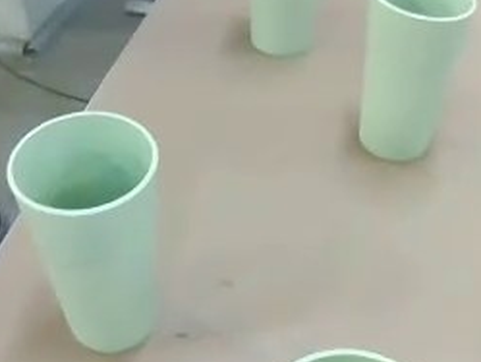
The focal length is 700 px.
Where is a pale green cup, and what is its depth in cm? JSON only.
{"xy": [84, 167], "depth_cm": 44.6}
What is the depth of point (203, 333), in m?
0.509
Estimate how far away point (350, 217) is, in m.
0.574
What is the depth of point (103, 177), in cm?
45.1
